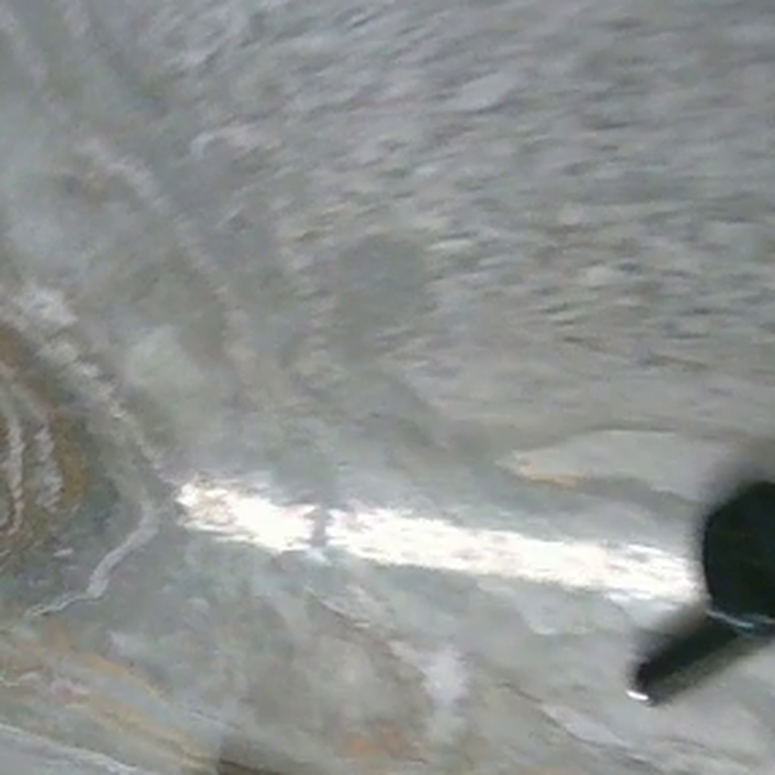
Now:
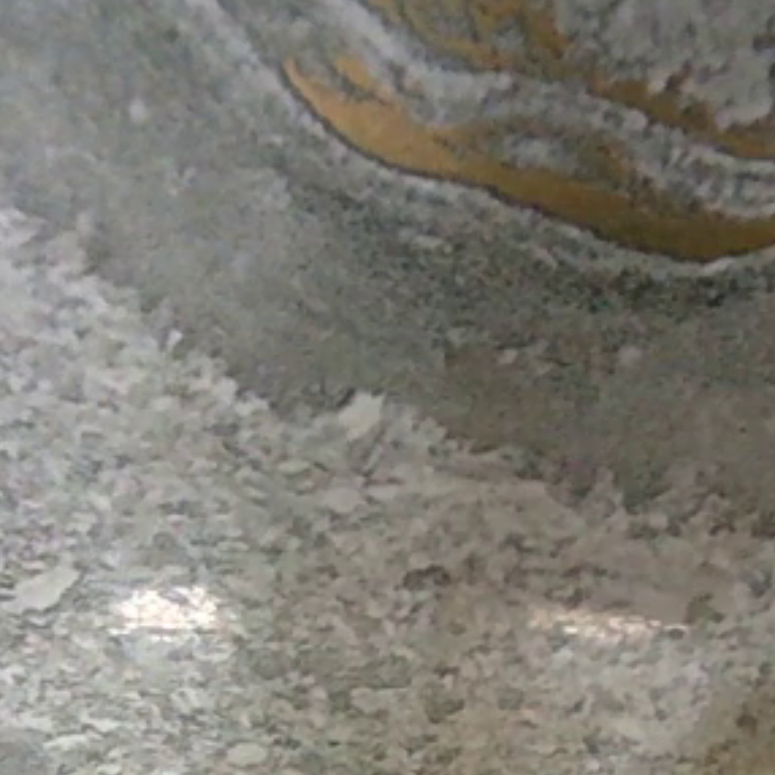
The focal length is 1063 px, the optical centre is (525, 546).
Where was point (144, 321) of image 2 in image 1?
out of view
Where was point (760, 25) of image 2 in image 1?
out of view
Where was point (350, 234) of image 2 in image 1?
out of view
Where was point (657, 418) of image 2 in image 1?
out of view
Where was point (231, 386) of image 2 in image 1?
out of view
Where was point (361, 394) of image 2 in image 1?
out of view
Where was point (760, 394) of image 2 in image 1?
out of view
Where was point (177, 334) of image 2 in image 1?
out of view
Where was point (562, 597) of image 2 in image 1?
out of view
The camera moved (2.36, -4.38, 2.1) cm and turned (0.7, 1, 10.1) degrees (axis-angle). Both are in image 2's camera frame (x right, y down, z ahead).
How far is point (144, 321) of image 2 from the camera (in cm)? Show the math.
In image 1: out of view, so can't triangulate
Depth ≈ 6.7 cm
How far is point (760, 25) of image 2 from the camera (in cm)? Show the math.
In image 1: out of view, so can't triangulate
Depth ≈ 5.5 cm
